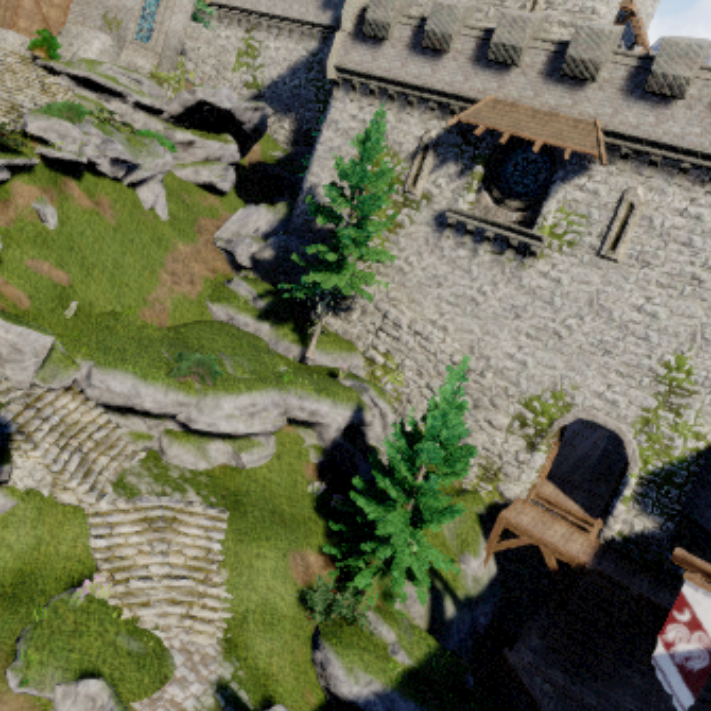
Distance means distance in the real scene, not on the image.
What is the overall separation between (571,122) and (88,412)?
2055 cm

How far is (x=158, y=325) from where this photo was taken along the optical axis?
88.9ft

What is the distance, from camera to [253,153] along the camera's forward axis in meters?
45.0

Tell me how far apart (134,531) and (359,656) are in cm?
729

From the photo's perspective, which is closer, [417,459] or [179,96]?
[417,459]

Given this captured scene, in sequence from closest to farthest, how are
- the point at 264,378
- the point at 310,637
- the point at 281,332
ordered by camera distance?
the point at 310,637
the point at 264,378
the point at 281,332

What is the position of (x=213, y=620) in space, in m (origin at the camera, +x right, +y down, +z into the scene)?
(-4.09, 7.36, 19.44)

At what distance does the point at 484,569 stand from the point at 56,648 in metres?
16.0

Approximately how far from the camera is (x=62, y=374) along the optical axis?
2117 centimetres

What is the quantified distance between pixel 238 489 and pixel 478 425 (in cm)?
1076

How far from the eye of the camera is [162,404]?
74.3ft

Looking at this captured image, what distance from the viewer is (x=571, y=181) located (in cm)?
2681

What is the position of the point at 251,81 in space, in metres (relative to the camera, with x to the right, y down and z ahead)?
(-7.92, -20.68, 48.91)

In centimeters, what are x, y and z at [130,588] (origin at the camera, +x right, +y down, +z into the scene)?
(-626, 636, 1871)

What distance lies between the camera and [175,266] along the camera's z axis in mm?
29967

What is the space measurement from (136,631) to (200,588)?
7.20 ft

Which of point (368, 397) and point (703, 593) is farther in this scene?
point (368, 397)

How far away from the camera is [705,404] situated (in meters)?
25.5

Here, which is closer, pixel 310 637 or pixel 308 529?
pixel 310 637

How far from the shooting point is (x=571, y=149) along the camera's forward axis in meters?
25.9

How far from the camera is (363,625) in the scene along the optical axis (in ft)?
68.7

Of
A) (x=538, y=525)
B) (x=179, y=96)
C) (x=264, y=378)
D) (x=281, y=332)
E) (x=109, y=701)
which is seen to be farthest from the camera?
(x=179, y=96)

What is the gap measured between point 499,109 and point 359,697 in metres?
21.3
